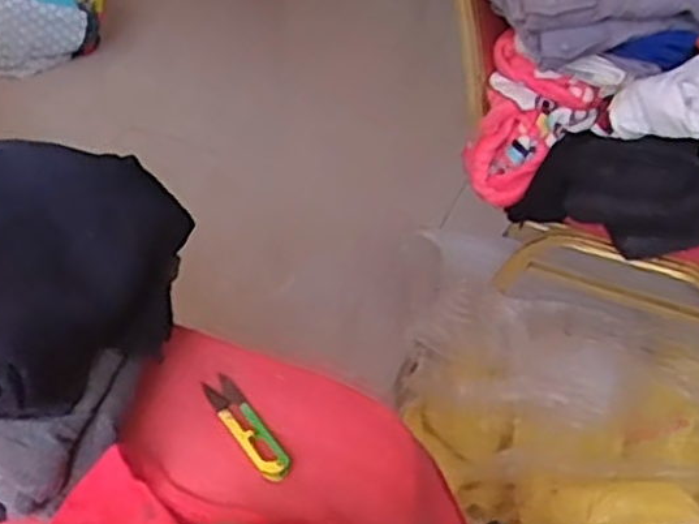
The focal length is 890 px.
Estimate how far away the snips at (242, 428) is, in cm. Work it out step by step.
Edges: (204, 382), (279, 482)
Physical span ≈ 9.8 cm
Span in the image = √((279 − 204)² + (482 − 382)²) = 125 px
Distance from the camera = focal length × physical span / span in the image = 890 × 9.8 / 125 = 69.8 cm
